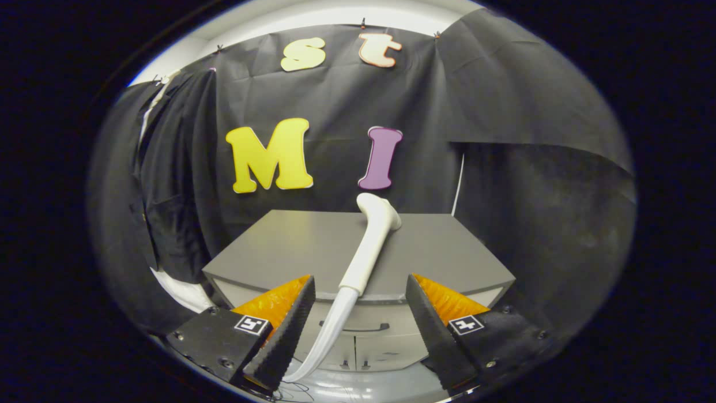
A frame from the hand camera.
does the camera sit more than 10 inches from the spot at 262,128
Answer: Yes
How far do you reckon the spot at 304,130 is from the spot at 405,219?
Answer: Between the spot at 304,130 and the spot at 405,219, the distance is 20.6 inches.
Which has more distance from the camera: the spot at 405,219 or the spot at 421,202?
Answer: Of the pair the spot at 421,202 and the spot at 405,219, the one farther out is the spot at 421,202.
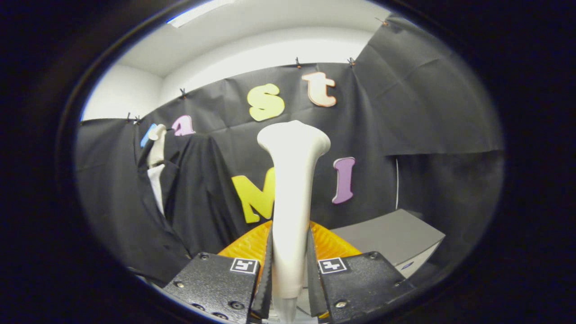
does the camera sit more than 7 inches from the dark garment located at 189,202
Answer: Yes
How far do you reckon the dark garment located at 189,202 is from the spot at 358,228?
Answer: Between the dark garment located at 189,202 and the spot at 358,228, the distance is 21.7 inches.
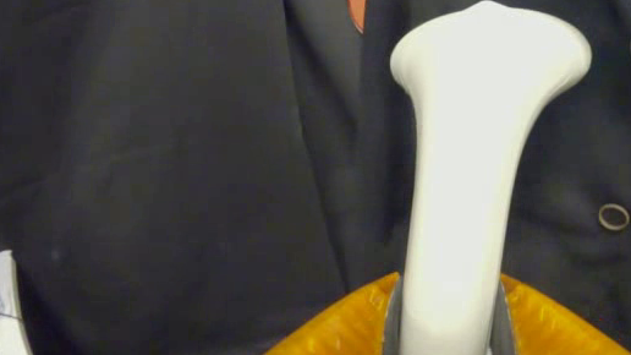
does the camera sit more than 2 inches from the spot at 450,329
Answer: Yes
How far do you reckon the steamer located at 473,164 is from the spot at 468,298?
Answer: Between the steamer located at 473,164 and the spot at 468,298, the distance is 2.0 inches.
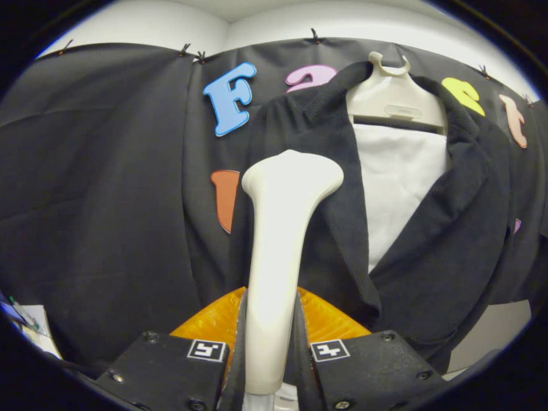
does the camera sit more than 8 inches from the garment steamer located at 280,243
Answer: No
How far do you reckon the spot at 241,304 is from the dark jacket located at 431,243?
Answer: Between the spot at 241,304 and the dark jacket located at 431,243, the distance is 7.7 inches.
